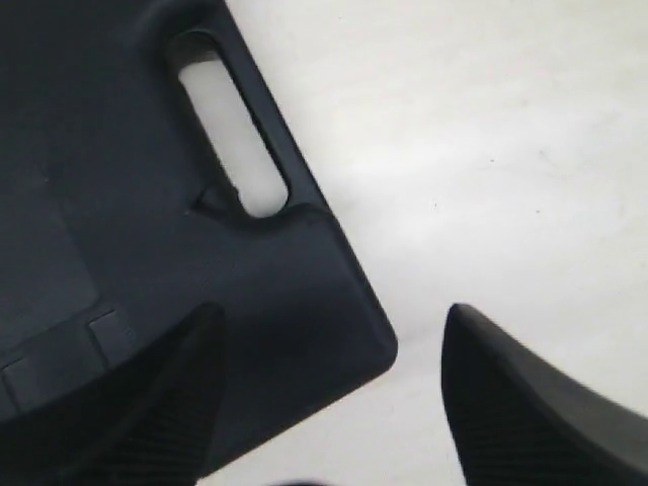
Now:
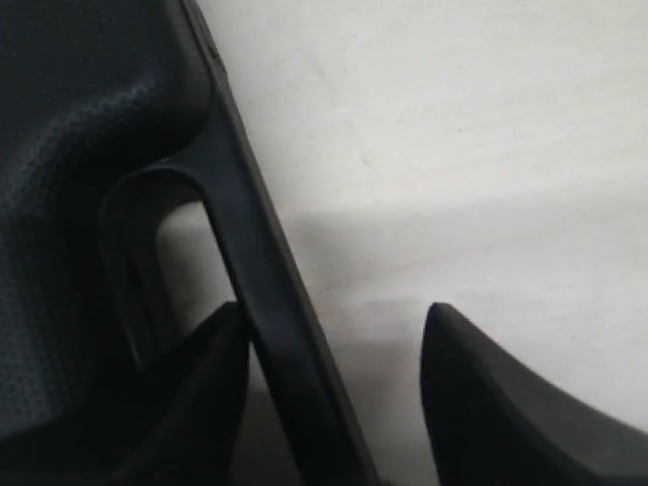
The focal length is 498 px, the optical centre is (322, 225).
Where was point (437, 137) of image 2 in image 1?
[314, 25]
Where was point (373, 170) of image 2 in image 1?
[281, 45]
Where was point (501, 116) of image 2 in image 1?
[347, 14]
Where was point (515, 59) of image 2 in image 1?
out of view
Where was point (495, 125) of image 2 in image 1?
[344, 18]
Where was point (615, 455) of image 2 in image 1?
on the gripper
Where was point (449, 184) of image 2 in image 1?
[322, 52]
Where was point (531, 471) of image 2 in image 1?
on the gripper
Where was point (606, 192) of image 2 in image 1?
[400, 52]
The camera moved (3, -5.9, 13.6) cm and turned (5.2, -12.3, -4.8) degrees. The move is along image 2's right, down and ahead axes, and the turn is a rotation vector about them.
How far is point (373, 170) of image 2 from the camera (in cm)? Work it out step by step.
Match in image 1: (281, 45)
Lens distortion: small
With the camera's turn undone = (281, 45) rotated by (-5.2, 12.3, 4.8) degrees = (401, 95)
Shift in y = 95 - 170 = -75 px
Pixels from centre = 95 - 225 = -130 px
Depth = (focal length * move down - pixels from centre * move ahead) / shift = (498 * (-5.9) - (-130) * 13.6) / (-75) = (-2938.2 - (-1768)) / (-75) = -1170.2 / (-75) = 15.6 cm
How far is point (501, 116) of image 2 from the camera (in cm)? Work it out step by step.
Match in image 1: (347, 14)
Lens distortion: small
With the camera's turn undone = (347, 14) rotated by (-5.2, 12.3, 4.8) degrees = (470, 66)
Shift in y = 66 - 116 = -50 px
Pixels from centre = 66 - 225 = -159 px
Depth = (focal length * move down - pixels from centre * move ahead) / shift = (498 * (-5.9) - (-159) * 13.6) / (-50) = (-2938.2 - (-2162.4)) / (-50) = -775.8 / (-50) = 15.5 cm
